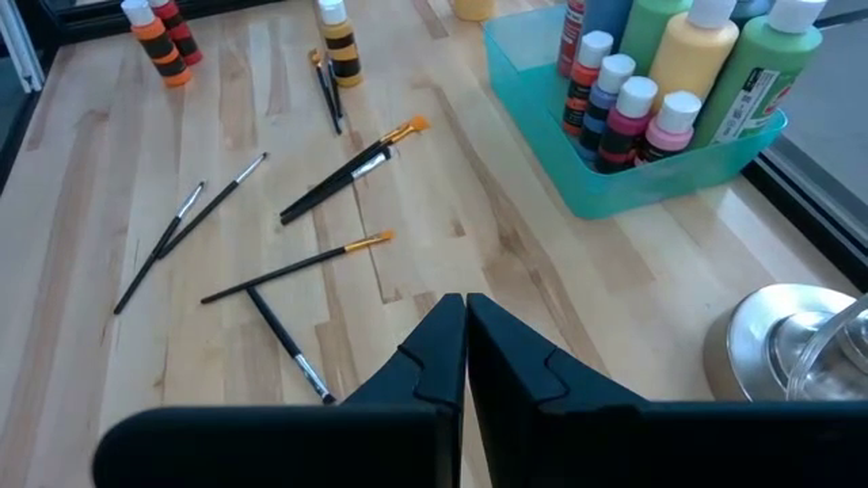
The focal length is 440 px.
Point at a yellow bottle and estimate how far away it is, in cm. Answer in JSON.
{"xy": [700, 34], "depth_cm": 31.6}
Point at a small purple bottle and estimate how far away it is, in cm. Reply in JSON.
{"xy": [619, 65], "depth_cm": 36.2}
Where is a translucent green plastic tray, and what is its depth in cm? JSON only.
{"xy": [522, 34], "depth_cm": 49.1}
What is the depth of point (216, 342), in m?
0.347
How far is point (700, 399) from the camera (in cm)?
30.0
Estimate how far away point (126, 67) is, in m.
0.594
